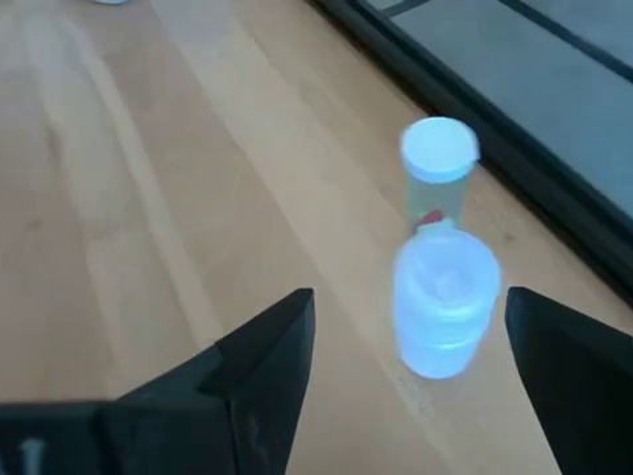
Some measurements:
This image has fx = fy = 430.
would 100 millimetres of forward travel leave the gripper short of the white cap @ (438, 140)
nope

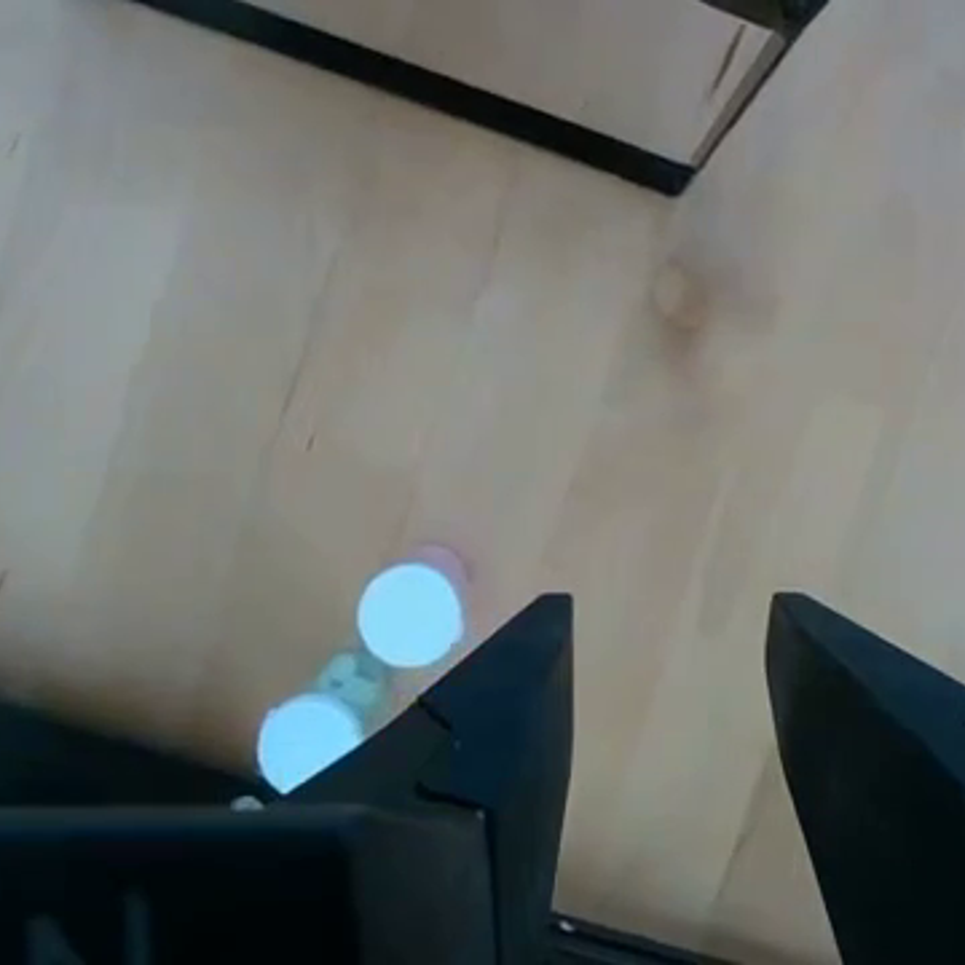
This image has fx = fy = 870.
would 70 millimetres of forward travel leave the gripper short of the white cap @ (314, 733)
yep

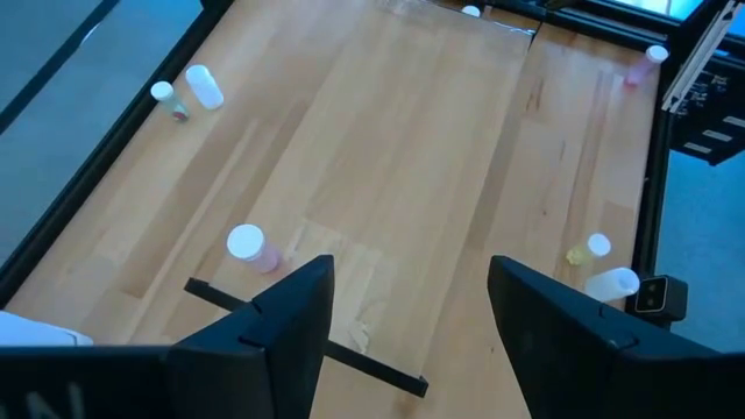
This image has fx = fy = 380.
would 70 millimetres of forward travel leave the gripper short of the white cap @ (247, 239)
yep

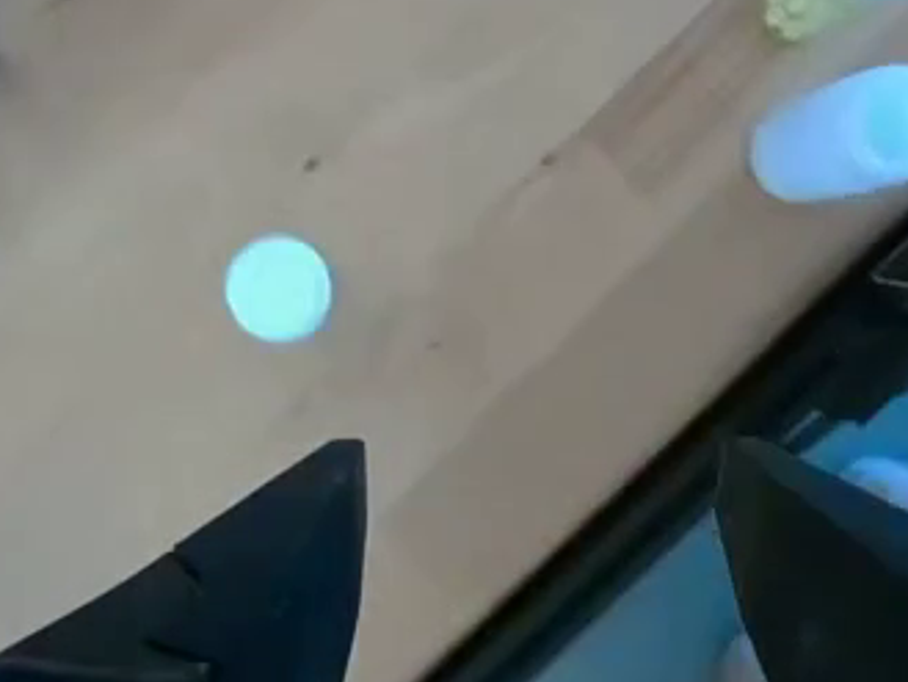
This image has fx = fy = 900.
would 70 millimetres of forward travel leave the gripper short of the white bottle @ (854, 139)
yep

